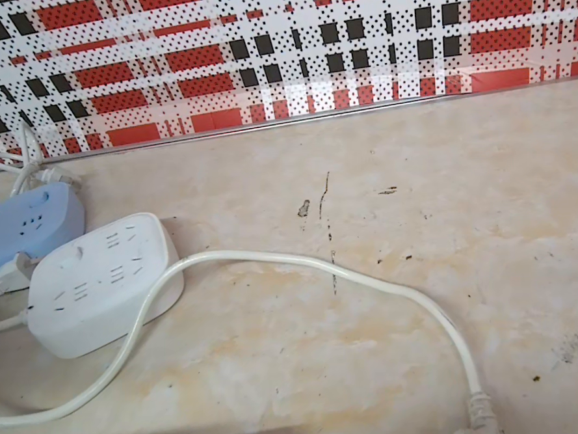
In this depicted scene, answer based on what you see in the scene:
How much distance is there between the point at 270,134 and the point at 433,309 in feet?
0.98

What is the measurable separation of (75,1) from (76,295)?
0.34m

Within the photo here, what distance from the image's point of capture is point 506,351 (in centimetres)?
23.6

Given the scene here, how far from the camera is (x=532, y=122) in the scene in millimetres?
388

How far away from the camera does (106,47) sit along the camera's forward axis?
56.2cm

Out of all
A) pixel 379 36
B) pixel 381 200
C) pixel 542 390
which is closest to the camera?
pixel 542 390

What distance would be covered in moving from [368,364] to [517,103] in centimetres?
31.3

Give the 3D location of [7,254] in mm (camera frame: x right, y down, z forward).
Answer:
(-222, 28, 407)

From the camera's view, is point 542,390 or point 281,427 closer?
point 542,390

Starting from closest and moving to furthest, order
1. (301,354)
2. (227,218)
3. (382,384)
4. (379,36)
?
(382,384) < (301,354) < (227,218) < (379,36)

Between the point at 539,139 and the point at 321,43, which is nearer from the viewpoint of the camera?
the point at 539,139

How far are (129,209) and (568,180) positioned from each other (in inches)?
15.91

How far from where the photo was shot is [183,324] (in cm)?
33.2

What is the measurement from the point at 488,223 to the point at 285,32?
0.33m

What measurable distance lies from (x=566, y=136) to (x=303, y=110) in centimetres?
31.4

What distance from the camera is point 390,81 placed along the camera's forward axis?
20.86 inches

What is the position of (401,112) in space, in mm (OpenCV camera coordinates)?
(127, -107, 467)

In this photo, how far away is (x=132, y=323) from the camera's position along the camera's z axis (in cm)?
33.4

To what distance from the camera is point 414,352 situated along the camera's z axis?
0.26 m

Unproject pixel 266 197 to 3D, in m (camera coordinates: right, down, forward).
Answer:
(-0.016, -0.017, 0.417)

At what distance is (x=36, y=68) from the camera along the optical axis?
592mm

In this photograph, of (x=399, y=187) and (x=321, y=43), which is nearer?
(x=399, y=187)

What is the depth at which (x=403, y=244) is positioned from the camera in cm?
32.3
